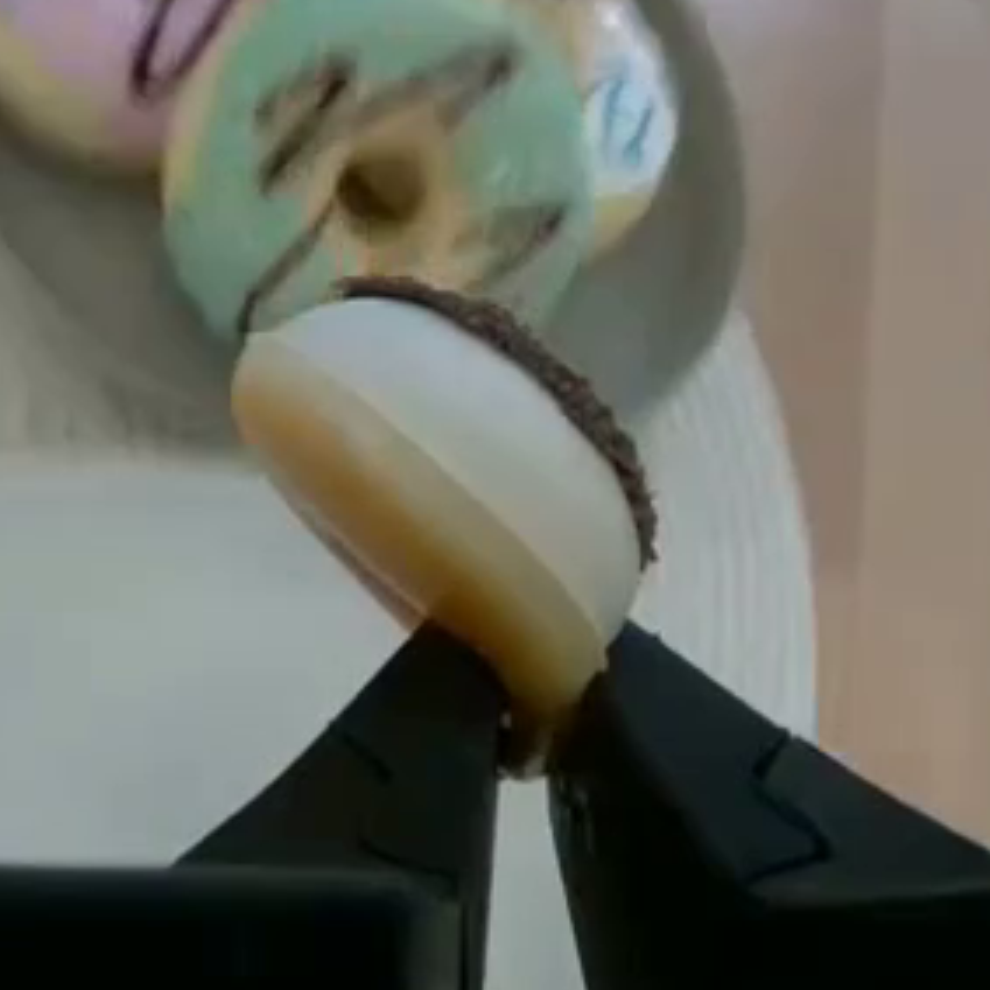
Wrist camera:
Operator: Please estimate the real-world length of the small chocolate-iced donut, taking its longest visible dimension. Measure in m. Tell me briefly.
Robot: I'd guess 0.039 m.
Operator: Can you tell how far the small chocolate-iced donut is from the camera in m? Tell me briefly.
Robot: It's about 0.093 m away.
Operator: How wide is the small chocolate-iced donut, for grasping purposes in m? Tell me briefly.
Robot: roughly 0.022 m
